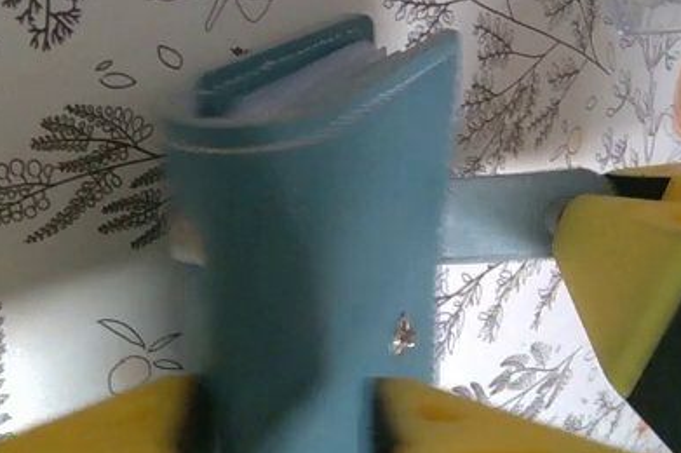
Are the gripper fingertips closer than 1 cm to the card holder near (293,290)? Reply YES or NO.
NO.
